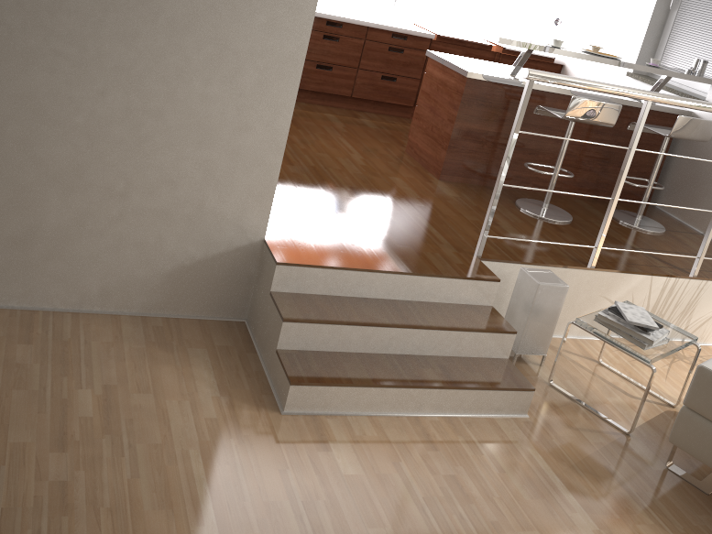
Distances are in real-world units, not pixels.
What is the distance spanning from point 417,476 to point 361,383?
0.45 m

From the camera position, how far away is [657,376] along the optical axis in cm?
470

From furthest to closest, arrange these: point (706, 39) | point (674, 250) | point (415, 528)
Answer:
point (706, 39), point (674, 250), point (415, 528)

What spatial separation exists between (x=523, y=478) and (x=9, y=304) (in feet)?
7.76

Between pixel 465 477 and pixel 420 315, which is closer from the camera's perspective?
pixel 465 477

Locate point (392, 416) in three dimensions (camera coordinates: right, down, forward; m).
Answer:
(0.16, 0.64, 3.67)

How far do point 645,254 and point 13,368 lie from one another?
12.4ft

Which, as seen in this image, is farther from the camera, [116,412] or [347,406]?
[347,406]

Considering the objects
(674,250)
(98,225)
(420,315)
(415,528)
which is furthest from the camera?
(674,250)

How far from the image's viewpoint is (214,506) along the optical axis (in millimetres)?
2894

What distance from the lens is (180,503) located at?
286 centimetres

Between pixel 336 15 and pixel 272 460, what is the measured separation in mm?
4409

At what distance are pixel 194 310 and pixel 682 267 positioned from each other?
3044 millimetres

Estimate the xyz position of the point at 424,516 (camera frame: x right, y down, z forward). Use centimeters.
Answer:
(25, 90, 314)

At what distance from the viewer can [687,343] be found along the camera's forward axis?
419 cm

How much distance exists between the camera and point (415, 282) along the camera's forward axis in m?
4.03

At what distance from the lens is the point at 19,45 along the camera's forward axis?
3142mm

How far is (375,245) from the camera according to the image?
13.8 ft

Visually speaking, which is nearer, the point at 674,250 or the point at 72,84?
the point at 72,84

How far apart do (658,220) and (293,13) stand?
367 centimetres

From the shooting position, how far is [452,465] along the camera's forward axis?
11.4 feet

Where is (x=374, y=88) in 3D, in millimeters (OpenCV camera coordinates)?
(166, -1572, 6964)

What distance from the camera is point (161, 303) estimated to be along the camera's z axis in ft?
12.8
